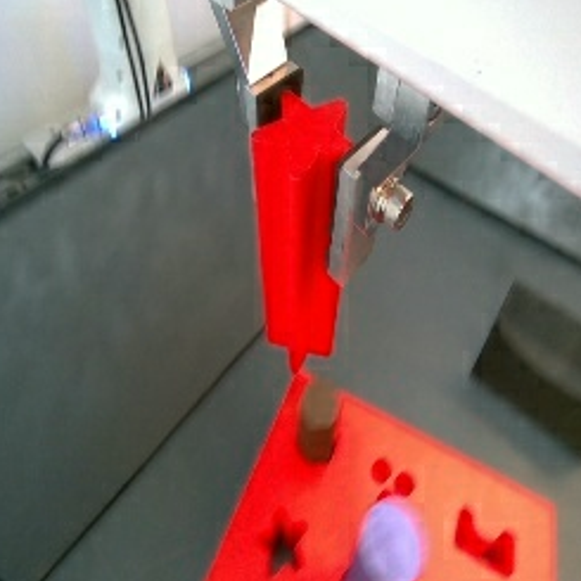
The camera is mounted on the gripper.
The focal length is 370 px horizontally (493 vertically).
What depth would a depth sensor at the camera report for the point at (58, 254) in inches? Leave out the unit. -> 13.0
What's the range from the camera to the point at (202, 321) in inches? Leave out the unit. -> 15.9
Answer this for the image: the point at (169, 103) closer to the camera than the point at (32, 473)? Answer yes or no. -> no
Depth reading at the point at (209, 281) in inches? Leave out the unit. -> 16.2
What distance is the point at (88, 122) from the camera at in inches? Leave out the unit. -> 23.4
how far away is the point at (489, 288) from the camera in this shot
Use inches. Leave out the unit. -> 19.3
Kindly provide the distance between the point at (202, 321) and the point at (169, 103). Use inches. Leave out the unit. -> 7.3
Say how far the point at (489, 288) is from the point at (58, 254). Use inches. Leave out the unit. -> 19.6
